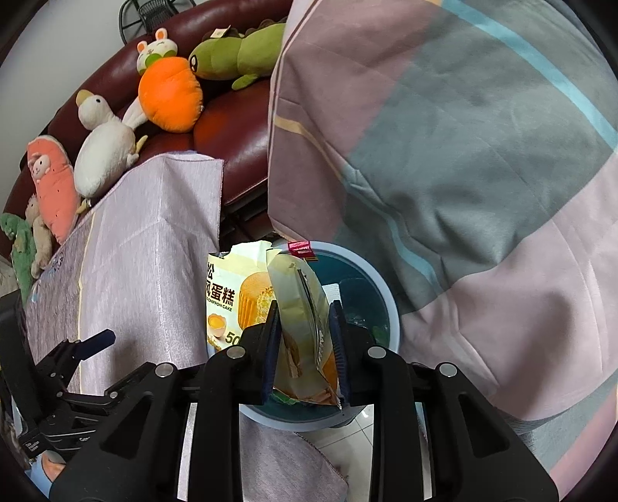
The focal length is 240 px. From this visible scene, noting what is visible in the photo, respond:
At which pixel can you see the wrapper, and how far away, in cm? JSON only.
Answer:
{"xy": [304, 331], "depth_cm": 10.5}

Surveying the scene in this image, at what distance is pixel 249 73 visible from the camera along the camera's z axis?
58.2 centimetres

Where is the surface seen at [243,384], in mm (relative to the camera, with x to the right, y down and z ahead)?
(-20, 44, 66)

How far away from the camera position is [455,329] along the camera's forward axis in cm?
15.2

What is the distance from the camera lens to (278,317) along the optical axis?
0.340ft

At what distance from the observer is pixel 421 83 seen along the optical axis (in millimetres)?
130

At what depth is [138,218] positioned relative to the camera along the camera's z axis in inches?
13.00

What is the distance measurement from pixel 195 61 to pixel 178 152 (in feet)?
1.252

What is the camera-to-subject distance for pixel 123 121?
59.5 centimetres

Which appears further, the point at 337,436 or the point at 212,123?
the point at 212,123

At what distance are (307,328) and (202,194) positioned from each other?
0.451m

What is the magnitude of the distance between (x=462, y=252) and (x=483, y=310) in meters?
0.045

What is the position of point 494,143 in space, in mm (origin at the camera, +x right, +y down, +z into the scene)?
(120, -67, 104)

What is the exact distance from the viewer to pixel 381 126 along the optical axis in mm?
169

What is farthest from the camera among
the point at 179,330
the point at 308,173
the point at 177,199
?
the point at 177,199

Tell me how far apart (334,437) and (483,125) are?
28.14 inches

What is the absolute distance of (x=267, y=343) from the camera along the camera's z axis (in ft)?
0.279

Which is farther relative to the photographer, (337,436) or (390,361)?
(337,436)
